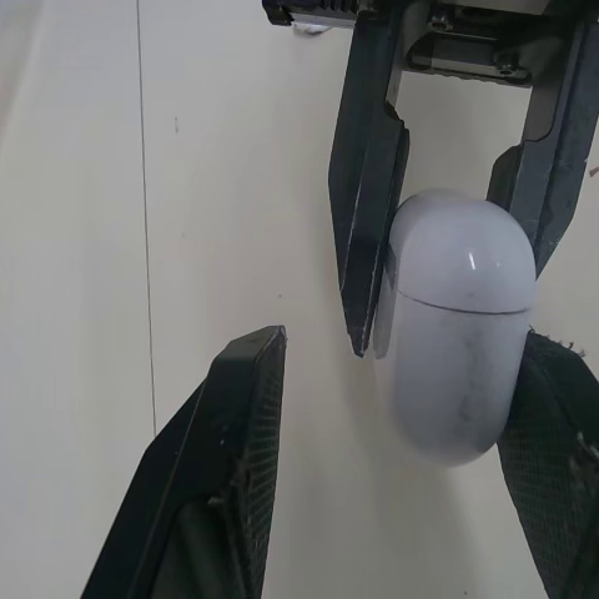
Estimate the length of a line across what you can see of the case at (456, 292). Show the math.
Real size ≈ 4.3 cm
Endpoints: (425, 454), (475, 200)
Size in the image = √((475 - 425)² + (454 - 200)²) = 259 px
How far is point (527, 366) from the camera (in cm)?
7.5
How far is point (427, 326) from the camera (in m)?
0.074
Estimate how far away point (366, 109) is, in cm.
10.4
